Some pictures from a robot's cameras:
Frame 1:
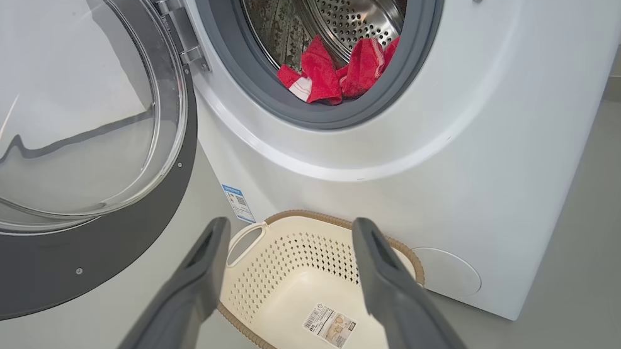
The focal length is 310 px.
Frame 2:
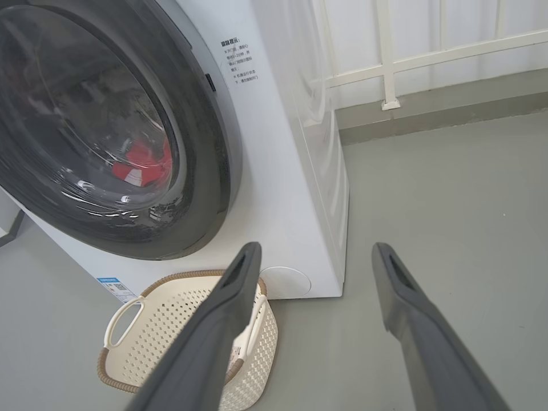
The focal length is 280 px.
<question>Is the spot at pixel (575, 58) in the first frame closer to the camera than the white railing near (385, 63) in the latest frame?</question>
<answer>Yes</answer>
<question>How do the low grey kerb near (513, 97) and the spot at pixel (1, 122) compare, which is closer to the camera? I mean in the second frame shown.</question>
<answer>The spot at pixel (1, 122)</answer>
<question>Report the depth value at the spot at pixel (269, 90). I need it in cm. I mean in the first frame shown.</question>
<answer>48.0 cm</answer>
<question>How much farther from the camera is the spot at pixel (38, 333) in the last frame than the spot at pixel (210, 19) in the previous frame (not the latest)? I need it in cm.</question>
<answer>39.4 cm</answer>
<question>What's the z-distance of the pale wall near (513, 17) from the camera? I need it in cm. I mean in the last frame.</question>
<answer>88.3 cm</answer>
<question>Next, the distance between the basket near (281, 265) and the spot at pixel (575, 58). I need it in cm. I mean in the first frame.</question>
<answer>49.1 cm</answer>
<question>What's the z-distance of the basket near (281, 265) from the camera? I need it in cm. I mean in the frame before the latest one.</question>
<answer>57.9 cm</answer>
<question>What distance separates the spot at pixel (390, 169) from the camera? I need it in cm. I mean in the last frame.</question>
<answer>89.6 cm</answer>
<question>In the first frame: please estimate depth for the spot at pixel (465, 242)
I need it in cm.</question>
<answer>40.1 cm</answer>
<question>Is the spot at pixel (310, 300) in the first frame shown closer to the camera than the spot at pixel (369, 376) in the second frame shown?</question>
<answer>No</answer>
